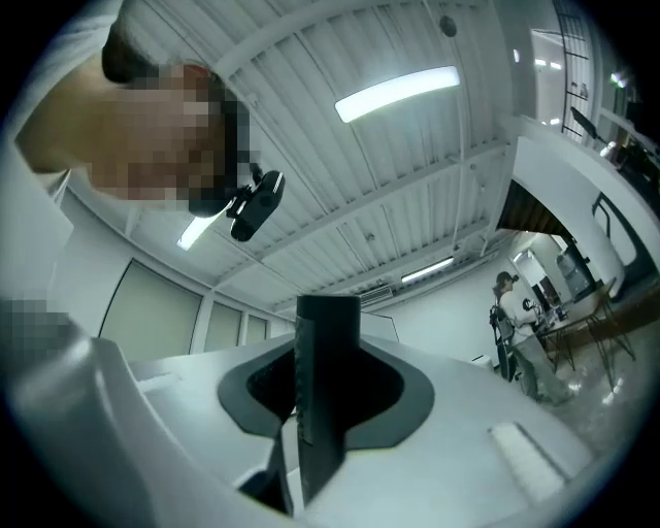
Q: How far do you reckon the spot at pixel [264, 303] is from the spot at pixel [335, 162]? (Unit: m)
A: ~3.617 m
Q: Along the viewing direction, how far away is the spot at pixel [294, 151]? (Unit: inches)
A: ~54.8 in
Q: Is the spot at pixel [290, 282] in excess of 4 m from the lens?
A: no
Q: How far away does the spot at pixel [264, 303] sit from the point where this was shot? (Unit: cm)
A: ~379.7 cm
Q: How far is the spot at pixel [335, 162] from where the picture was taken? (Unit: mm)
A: ~1541 mm
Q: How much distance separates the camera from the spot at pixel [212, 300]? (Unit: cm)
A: ~278.0 cm
